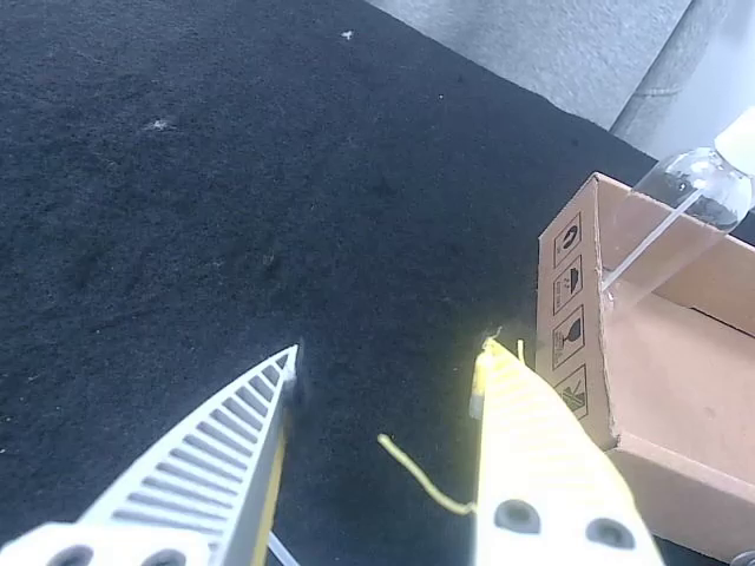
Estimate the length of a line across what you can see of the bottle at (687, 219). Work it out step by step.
Physical size ≈ 4.4 cm
Edges: (651, 171), (708, 247)
Size in the image = sqrt((708 - 651)^2 + (247 - 171)^2) = 95 px
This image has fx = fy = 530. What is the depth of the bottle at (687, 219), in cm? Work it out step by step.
Distance from the camera = focal length * physical size / size in the image = 530 * 4.4 / 95 = 24.5 cm
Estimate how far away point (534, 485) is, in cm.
8.4
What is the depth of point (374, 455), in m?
0.213
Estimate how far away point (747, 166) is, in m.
0.222
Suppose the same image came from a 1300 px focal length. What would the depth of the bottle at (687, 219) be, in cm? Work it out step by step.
Distance from the camera = focal length * physical size / size in the image = 1300 * 4.4 / 95 = 60.2 cm
